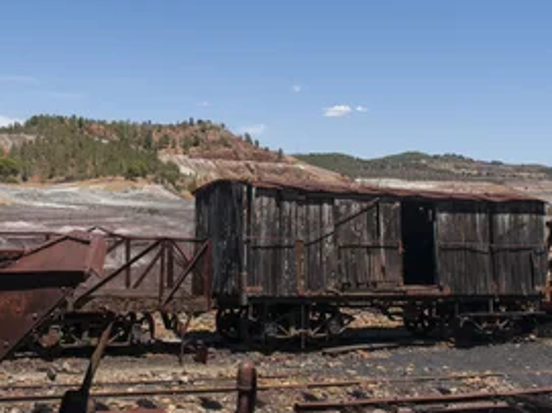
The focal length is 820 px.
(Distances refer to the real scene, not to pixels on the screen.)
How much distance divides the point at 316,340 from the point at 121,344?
4668 mm

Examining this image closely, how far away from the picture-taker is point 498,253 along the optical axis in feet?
67.0

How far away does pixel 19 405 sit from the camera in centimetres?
1053

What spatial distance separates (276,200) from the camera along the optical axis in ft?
58.2

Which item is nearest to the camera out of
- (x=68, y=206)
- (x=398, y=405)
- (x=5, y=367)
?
(x=398, y=405)

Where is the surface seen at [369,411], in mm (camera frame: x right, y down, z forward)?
(800, 1793, 7459)

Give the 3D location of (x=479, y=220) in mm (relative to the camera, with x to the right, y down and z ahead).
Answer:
(4821, 313, 20278)

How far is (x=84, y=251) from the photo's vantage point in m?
5.14

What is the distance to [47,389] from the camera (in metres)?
11.2

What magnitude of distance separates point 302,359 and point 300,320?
53.3 inches

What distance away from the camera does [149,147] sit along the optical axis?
49.4 m

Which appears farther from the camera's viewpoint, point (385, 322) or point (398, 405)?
point (385, 322)

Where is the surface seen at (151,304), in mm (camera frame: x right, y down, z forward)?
(-2287, 1789, 14979)

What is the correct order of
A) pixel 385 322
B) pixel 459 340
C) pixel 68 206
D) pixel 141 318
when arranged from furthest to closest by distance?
pixel 68 206
pixel 385 322
pixel 459 340
pixel 141 318

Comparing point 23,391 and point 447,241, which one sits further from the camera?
point 447,241

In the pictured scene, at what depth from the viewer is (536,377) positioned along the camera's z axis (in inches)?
601

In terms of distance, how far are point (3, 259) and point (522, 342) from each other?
16634mm

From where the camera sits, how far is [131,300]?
1457 cm

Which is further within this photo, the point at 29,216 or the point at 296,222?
the point at 29,216

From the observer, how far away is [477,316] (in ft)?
66.0

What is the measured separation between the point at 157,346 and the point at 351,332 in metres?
6.14

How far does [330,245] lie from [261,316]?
2.18 meters

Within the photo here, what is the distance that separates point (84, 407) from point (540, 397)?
15.0 ft
